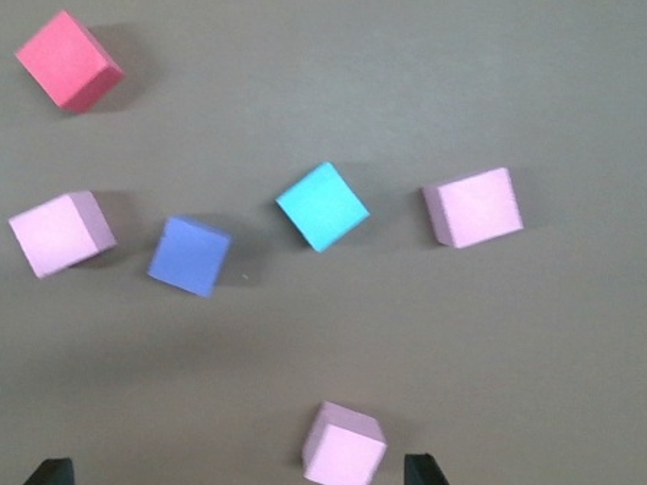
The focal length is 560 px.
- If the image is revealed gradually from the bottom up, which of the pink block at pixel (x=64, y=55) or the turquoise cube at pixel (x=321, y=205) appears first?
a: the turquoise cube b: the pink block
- a
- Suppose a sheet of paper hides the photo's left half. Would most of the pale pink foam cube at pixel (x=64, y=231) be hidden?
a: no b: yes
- b
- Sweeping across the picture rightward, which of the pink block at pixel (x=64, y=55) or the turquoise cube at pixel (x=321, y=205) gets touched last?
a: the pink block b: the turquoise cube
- b
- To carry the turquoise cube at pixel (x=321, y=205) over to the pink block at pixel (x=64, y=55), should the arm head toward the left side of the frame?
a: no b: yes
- b
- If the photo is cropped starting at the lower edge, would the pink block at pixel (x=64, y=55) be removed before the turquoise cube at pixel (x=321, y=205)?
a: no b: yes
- a
